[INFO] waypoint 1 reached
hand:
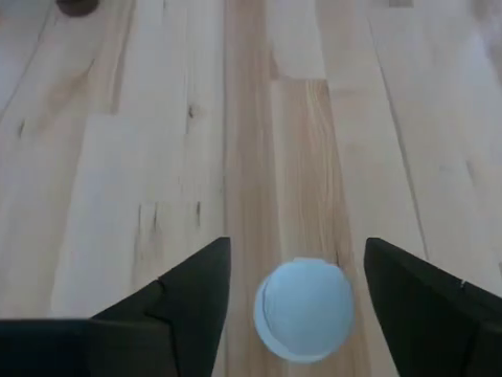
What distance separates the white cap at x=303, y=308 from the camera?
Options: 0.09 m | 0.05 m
0.09 m

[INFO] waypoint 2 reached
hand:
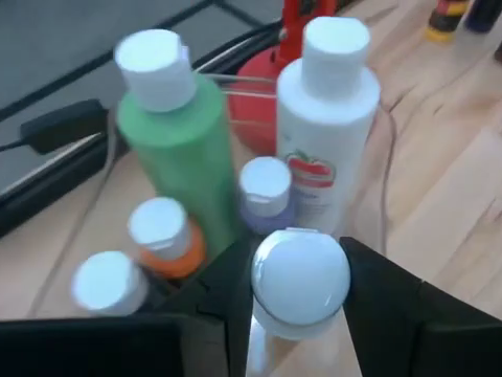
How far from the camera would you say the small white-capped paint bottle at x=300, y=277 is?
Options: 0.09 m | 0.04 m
0.09 m

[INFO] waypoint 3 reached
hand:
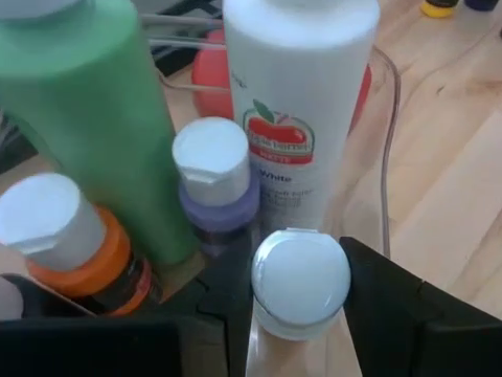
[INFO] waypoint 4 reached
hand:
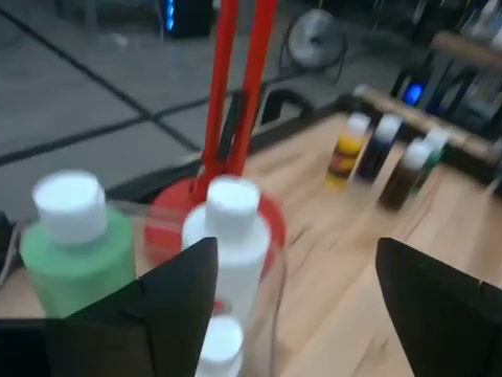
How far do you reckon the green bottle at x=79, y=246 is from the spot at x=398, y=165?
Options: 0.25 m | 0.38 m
0.38 m

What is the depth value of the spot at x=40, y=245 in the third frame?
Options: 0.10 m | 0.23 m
0.10 m

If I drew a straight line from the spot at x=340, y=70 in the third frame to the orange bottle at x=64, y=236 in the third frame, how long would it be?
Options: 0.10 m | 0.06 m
0.10 m

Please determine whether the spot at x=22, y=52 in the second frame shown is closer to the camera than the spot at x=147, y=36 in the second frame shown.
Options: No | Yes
No

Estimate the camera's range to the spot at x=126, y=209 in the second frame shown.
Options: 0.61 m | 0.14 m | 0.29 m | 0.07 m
0.29 m

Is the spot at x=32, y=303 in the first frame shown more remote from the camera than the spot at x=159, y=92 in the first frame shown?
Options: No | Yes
No

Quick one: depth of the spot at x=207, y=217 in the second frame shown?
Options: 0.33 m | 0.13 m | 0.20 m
0.20 m

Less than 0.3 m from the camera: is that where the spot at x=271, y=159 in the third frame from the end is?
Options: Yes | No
Yes

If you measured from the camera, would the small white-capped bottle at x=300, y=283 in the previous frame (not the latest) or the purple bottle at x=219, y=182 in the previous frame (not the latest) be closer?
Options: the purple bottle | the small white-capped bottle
the small white-capped bottle

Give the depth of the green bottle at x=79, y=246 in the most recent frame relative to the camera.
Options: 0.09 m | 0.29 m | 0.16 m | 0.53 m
0.16 m

